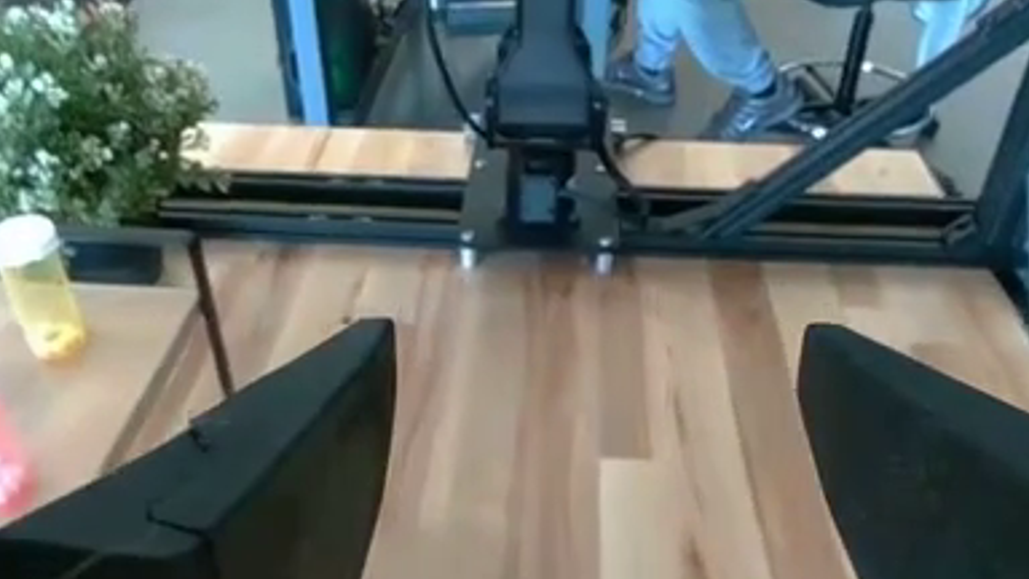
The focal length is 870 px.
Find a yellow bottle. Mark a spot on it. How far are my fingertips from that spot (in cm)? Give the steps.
Where the fingertips would meet: pixel (616, 365), depth ≈ 11.0 cm
Yellow bottle: pixel (22, 242), depth ≈ 35.9 cm
Ahead = object depth − fingertip depth = 35.9 − 11.0 = 24.9 cm
Right of the fingertips ≈ -22.4 cm
Down from the fingertips ≈ -0.7 cm
Straight-line distance = √(ahead² + right² + down²) = √(24.9² + (-22.4)² + (-0.7)²) = 33.5 cm
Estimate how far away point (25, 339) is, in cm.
39.0
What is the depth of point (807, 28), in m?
2.67
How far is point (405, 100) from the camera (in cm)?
237.2
